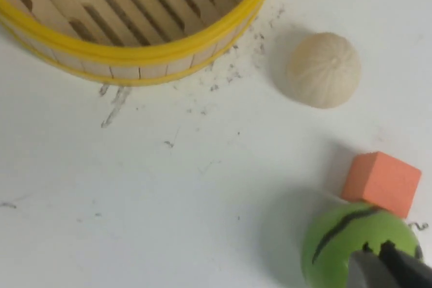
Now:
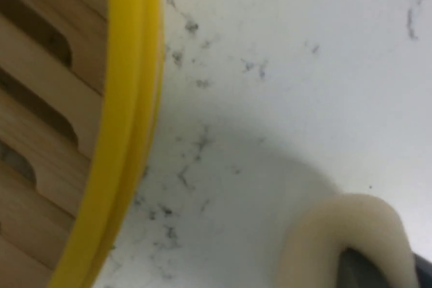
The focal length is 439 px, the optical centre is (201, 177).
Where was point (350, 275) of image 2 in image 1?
on the gripper
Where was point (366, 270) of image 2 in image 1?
on the gripper
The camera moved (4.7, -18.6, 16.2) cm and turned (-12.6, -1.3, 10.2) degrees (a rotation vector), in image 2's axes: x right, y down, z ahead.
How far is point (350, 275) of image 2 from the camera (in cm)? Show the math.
Same point in image 1: it moves with the camera, so can't triangulate
Estimated depth ≈ 9.9 cm
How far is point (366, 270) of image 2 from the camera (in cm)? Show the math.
Same point in image 1: it moves with the camera, so can't triangulate
Estimated depth ≈ 9.8 cm
